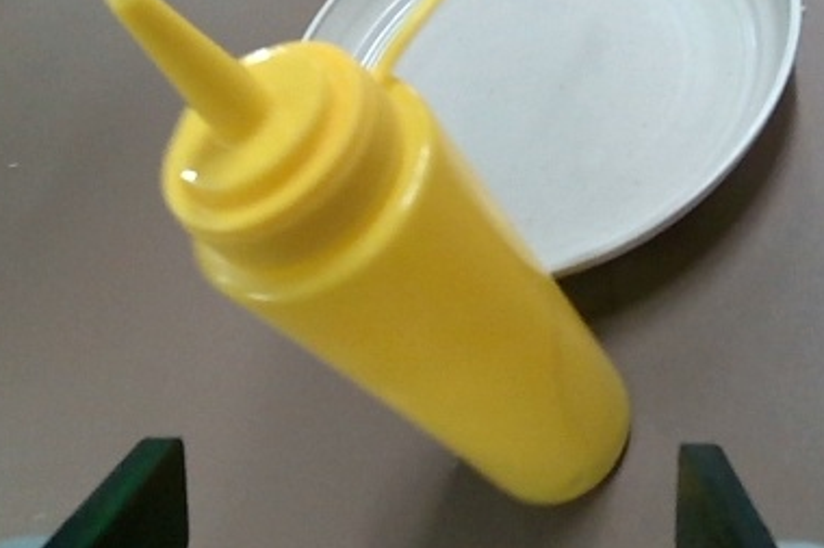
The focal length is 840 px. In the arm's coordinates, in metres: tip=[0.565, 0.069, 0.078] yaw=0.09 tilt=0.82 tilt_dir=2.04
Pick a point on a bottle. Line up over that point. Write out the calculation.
Bottle: pixel (393, 265)
Going straight down, the gripper lands at: (567, 542)
Error right in the image ≈ 0.014 m (as if seen from straight overhead; perspective puts the point's pixel left of the landing spot)
Error up in the image ≈ 0.016 m
Image right, in the arm's axes = (cos(yaw), sin(yaw)) = (cos(0.09), sin(0.09)) = (0.996, 0.090)
Image up, in the arm's axes = (-sin(yaw), cos(yaw)) = (-0.090, 0.996)
Move = error right × image right + error up × image up = 0.014 × (0.996, 0.090) + 0.016 × (-0.090, 0.996) = (0.013, 0.017) m
Target = tip + move = (0.565, 0.069) + (0.013, 0.017) = (0.578, 0.086) m
Distance to move = √(0.013² + 0.017²) = 0.021 m
Lined up already (within 0.02 m)? 0.021 ≥ 0.02, so no
